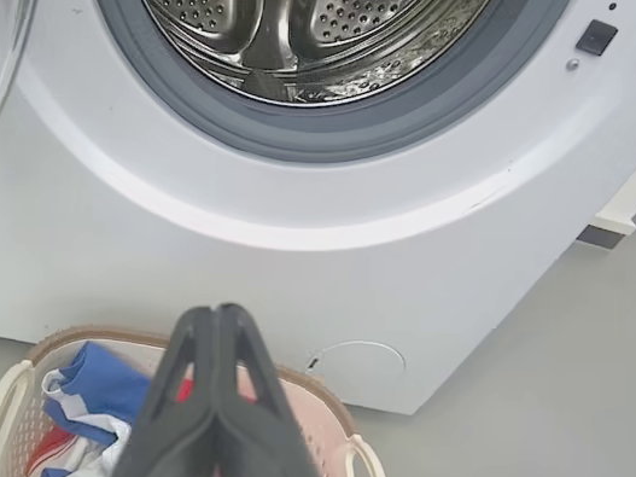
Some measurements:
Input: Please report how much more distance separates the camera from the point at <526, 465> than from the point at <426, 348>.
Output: Roughly 13.7 cm
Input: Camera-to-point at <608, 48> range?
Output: Roughly 47.5 cm
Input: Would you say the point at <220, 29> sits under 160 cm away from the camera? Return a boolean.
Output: True
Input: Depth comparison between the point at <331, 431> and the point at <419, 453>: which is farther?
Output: The point at <419, 453>
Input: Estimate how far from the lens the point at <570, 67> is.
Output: Roughly 48.3 cm
